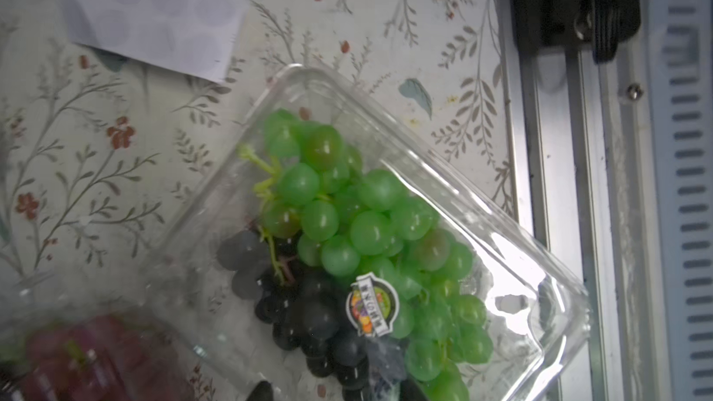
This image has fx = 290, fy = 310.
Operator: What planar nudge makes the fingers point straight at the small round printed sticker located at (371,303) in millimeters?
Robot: 16 mm right, 8 mm up
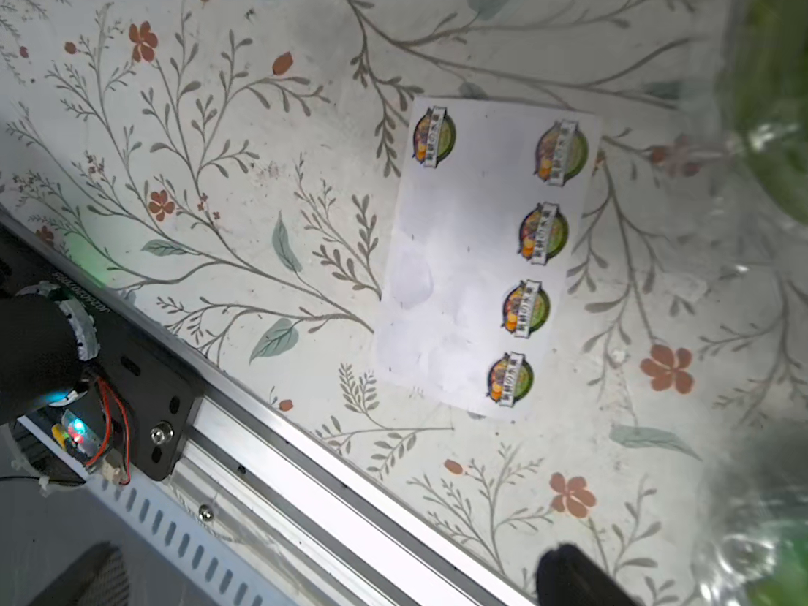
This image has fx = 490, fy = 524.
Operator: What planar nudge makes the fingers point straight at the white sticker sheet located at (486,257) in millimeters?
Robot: 60 mm right, 8 mm up
